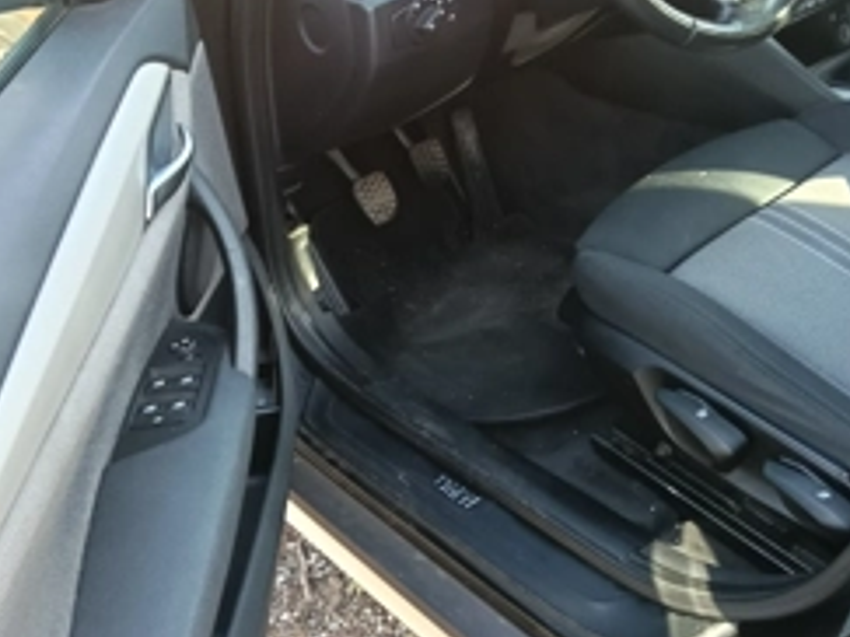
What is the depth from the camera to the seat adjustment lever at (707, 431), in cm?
113.8
